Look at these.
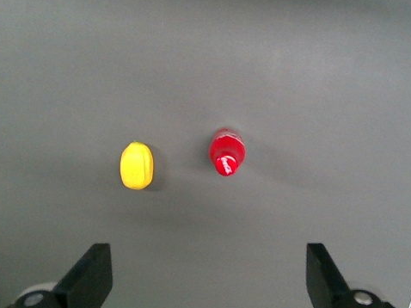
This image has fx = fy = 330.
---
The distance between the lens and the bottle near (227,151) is 42 centimetres.
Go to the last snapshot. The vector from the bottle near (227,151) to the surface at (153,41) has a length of 25 centimetres.
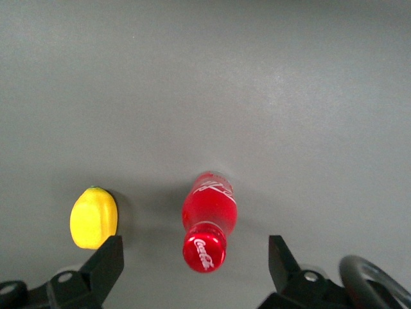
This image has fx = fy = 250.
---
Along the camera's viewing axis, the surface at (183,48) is 31 centimetres out.
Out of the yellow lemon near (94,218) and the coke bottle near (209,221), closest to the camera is the coke bottle.
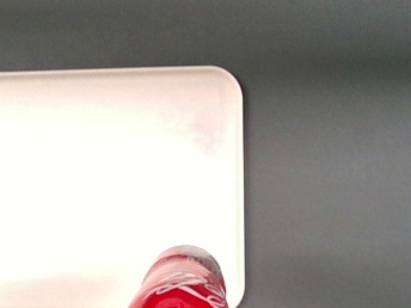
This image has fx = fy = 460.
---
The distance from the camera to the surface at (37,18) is 50 centimetres.
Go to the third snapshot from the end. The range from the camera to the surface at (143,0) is 54 centimetres.
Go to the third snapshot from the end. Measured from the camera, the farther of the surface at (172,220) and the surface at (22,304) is the surface at (172,220).
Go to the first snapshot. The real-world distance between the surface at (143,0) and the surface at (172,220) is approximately 38 centimetres.
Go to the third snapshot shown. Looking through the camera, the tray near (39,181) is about 50 centimetres away.
